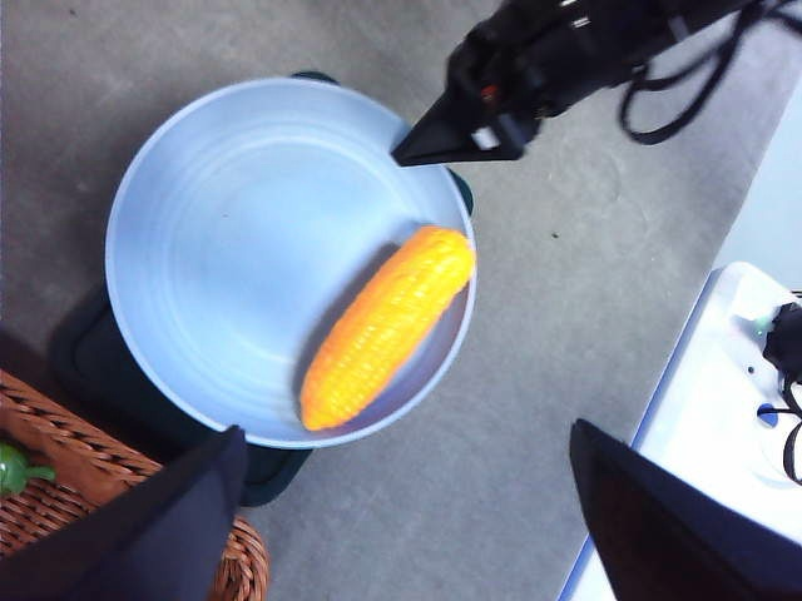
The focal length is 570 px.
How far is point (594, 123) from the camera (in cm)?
47.8
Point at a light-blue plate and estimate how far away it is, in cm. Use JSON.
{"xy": [239, 239], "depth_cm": 36.7}
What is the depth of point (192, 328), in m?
0.347
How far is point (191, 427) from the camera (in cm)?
34.7
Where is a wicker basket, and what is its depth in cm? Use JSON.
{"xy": [50, 502], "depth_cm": 31.8}
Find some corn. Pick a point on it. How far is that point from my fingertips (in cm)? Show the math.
Where the fingertips would meet: pixel (415, 437), depth ≈ 12.3 cm
Corn: pixel (386, 323), depth ≈ 34.0 cm
Ahead = object depth - fingertip depth = 34.0 - 12.3 = 21.7 cm
Right of the fingertips ≈ -1.5 cm
Down from the fingertips ≈ -1.6 cm
Straight-line distance = √(ahead² + right² + down²) = √(21.7² + (-1.5)² + (-1.6)²) = 21.8 cm
